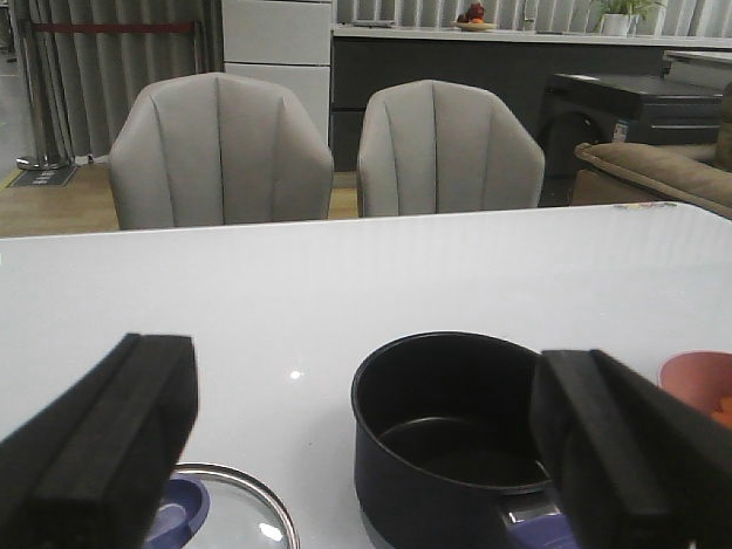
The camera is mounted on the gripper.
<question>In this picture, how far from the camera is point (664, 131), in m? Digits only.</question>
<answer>1.810</answer>
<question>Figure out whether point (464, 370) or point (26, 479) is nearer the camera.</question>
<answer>point (26, 479)</answer>
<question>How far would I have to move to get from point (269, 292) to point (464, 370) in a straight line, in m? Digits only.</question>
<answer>0.313</answer>
